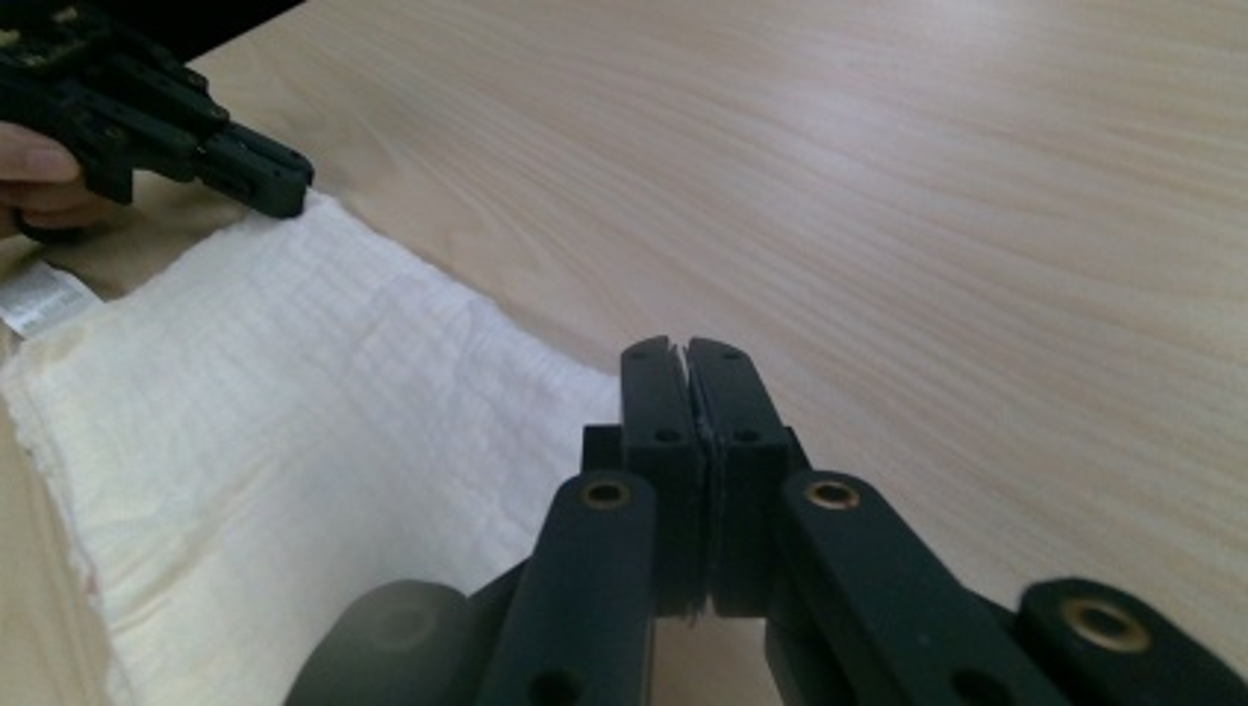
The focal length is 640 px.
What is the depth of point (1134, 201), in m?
0.19
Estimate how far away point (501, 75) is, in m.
0.33
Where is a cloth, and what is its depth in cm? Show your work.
Pixel: (295, 419)
Edges: (78, 565), (507, 320)
Size in the image = sqrt((507 - 78)^2 + (565 - 320)^2) = 494 px
Physical size: about 14.8 cm
Distance = focal length * physical size / size in the image = 640 * 14.8 / 494 = 19.2 cm
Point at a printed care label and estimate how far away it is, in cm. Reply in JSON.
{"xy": [45, 298], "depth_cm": 29.1}
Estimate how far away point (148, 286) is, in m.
0.28
